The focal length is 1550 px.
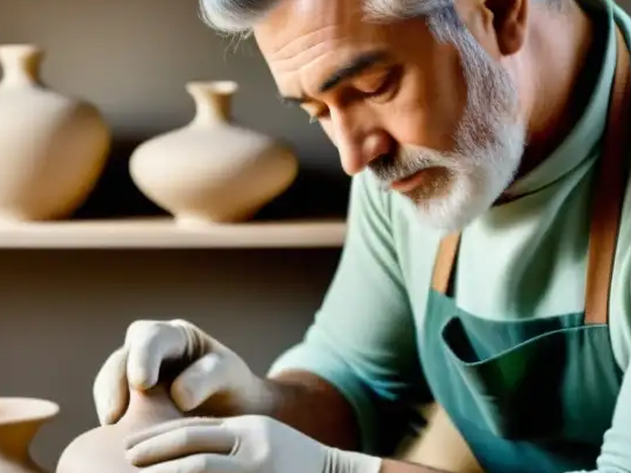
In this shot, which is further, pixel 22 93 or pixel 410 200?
pixel 22 93

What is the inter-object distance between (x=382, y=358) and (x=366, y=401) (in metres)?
0.06

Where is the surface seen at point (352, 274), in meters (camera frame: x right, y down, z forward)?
(0.05, 0.05, 2.08)

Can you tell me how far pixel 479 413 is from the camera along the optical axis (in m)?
1.87

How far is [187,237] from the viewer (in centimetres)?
231

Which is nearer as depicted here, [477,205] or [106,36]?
[477,205]

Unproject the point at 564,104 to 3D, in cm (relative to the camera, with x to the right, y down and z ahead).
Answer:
(28, -15, 172)

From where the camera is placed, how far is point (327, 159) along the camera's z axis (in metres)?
2.55

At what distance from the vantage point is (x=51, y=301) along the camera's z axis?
260cm

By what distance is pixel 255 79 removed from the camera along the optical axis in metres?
2.56

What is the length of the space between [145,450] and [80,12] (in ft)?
3.66

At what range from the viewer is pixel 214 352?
1842 millimetres

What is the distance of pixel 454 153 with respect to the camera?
1.61 meters

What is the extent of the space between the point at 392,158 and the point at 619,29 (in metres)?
0.32

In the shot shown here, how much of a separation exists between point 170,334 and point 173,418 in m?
0.11

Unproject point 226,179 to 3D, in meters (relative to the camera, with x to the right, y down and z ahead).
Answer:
(-0.13, -0.08, 2.31)

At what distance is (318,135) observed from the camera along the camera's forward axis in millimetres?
2554

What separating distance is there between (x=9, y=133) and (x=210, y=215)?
1.05 ft

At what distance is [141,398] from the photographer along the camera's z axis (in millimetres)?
1720

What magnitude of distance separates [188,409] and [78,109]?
753mm
